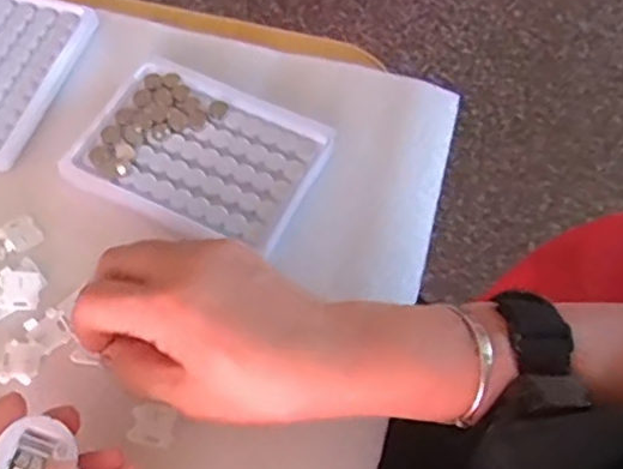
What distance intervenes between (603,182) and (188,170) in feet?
3.678

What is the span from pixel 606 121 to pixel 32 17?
1.228 meters

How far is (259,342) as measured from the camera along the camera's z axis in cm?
28.1

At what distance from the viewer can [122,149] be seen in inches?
15.16

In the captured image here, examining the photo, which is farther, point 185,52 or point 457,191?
point 457,191

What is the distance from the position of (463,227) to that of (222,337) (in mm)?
1019

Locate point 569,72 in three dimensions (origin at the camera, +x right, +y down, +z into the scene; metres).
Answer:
(0.517, -0.325, 1.460)

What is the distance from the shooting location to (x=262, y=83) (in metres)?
0.429

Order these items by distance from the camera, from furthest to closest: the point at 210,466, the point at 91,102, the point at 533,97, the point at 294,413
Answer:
the point at 533,97 → the point at 91,102 → the point at 210,466 → the point at 294,413

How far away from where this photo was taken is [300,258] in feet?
1.225

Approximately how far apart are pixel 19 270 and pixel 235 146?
0.137 m

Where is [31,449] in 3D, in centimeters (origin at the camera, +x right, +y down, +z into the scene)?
(-11.4, 8.8, 27.4)

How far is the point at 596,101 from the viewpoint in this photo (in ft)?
4.705

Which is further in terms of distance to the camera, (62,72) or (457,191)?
(457,191)

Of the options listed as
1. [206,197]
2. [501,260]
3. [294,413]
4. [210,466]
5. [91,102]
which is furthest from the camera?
[501,260]

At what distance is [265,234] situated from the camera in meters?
0.372

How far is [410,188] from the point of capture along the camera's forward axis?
1.352 feet

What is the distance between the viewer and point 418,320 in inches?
12.33

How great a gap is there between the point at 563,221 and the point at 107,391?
1.098 m

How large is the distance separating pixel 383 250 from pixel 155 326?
0.506 ft

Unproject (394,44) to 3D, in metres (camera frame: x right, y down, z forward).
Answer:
(0.169, -0.391, 1.468)

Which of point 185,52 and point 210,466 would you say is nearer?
point 210,466

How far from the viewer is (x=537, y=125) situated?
138.7 cm
